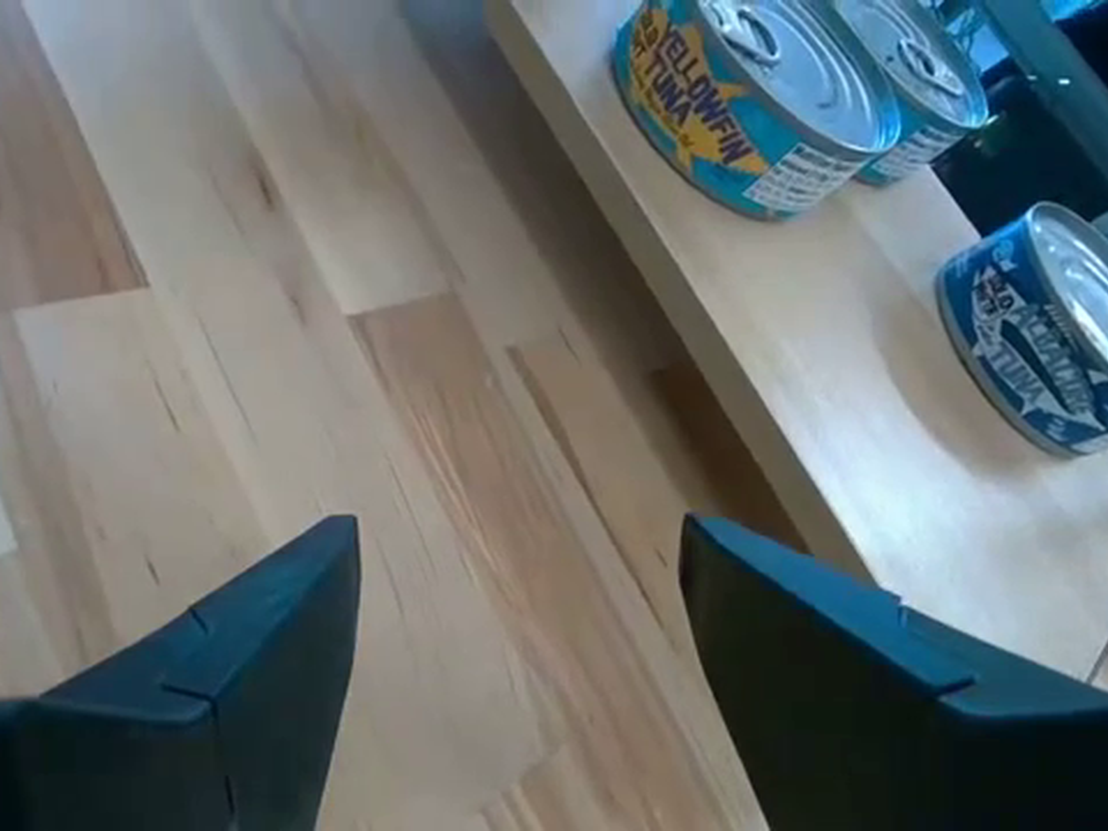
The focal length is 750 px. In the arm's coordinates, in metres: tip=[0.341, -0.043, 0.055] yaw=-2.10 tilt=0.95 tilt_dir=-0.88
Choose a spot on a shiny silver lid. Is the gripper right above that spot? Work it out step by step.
Shiny silver lid: pixel (797, 58)
Going straight down, the gripper lands at: (373, 638)
Gap right in the image ~ 0.094 m
Gap up in the image ~ 0.160 m
Image right, in the arm's axes = (cos(yaw), sin(yaw)) = (cos(-2.10), sin(-2.10)) = (-0.505, -0.863)
Image up, in the arm's axes = (-sin(yaw), cos(yaw)) = (0.863, -0.505)
Move = gap right * image right + gap up * image up = 0.094 * (-0.505, -0.863) + 0.160 * (0.863, -0.505) = (0.091, -0.162) m
Target = tip + move = (0.341, -0.043) + (0.091, -0.162) = (0.432, -0.205) m
Distance to move = sqrt(0.091**2 + (-0.162)**2) = 0.186 m
Lined up (within 0.02 m)? 0.186 >= 0.02, so no
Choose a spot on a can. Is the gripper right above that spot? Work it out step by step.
Can: pixel (1062, 331)
Going straight down, the gripper lands at: (373, 638)
Gap right in the image ~ 0.193 m
Gap up in the image ~ 0.098 m
Image right, in the arm's axes = (cos(yaw), sin(yaw)) = (cos(-2.10), sin(-2.10)) = (-0.505, -0.863)
Image up, in the arm's axes = (-sin(yaw), cos(yaw)) = (0.863, -0.505)
Move = gap right * image right + gap up * image up = 0.193 * (-0.505, -0.863) + 0.098 * (0.863, -0.505) = (-0.013, -0.216) m
Target = tip + move = (0.341, -0.043) + (-0.013, -0.216) = (0.328, -0.259) m
Distance to move = sqrt((-0.013)**2 + (-0.216)**2) = 0.216 m
Lined up (within 0.02 m)? 0.216 >= 0.02, so no
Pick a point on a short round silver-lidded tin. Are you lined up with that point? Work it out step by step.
Short round silver-lidded tin: pixel (903, 38)
Going straight down, the gripper lands at: (373, 638)
Gap right in the image ~ 0.168 m
Gap up in the image ~ 0.220 m
Image right, in the arm's axes = (cos(yaw), sin(yaw)) = (cos(-2.10), sin(-2.10)) = (-0.505, -0.863)
Image up, in the arm's axes = (-sin(yaw), cos(yaw)) = (0.863, -0.505)
Move = gap right * image right + gap up * image up = 0.168 * (-0.505, -0.863) + 0.220 * (0.863, -0.505) = (0.105, -0.256) m
Target = tip + move = (0.341, -0.043) + (0.105, -0.256) = (0.446, -0.299) m
Distance to move = sqrt(0.105**2 + (-0.256)**2) = 0.277 m
Lined up (within 0.02 m)? 0.277 >= 0.02, so no
